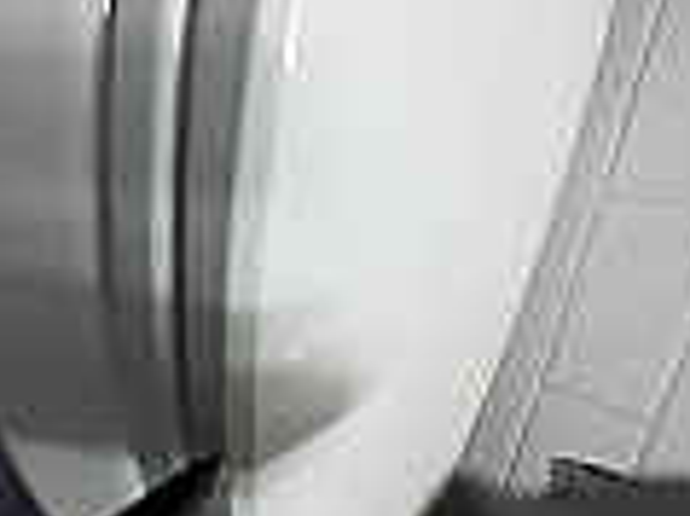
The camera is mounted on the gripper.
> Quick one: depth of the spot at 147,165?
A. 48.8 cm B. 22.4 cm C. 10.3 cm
C. 10.3 cm
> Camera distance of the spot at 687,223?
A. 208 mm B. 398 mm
B. 398 mm
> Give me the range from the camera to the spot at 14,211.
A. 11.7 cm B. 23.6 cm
A. 11.7 cm
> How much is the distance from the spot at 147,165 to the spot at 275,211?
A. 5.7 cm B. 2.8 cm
B. 2.8 cm
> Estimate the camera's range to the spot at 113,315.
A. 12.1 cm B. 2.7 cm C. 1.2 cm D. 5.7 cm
A. 12.1 cm
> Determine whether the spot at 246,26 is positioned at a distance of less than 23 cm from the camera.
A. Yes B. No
A. Yes
